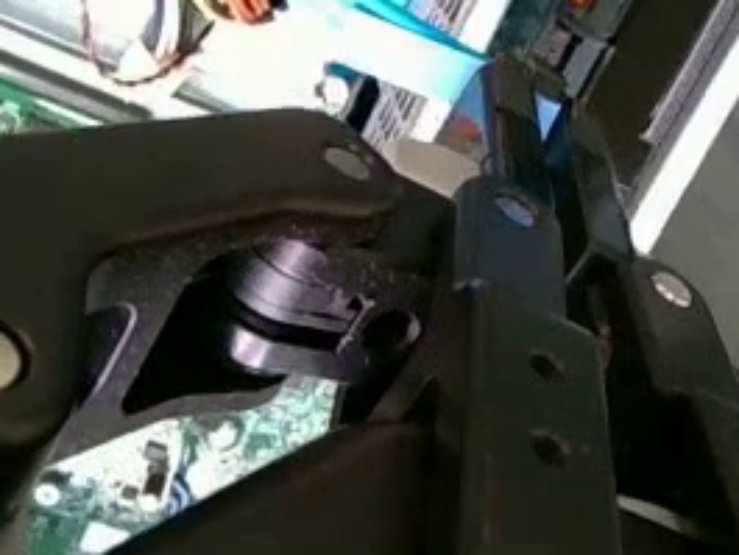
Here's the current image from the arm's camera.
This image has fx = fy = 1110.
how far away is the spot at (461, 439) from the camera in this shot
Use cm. Looks like 8.3cm.
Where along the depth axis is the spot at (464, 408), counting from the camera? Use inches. I'd estimate 3.4in.
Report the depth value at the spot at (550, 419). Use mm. The camera is 87mm from the spot at (550, 419).
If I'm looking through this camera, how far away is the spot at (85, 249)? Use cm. 8.6cm, roughly.
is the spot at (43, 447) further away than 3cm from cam yes
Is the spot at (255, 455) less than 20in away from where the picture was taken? yes
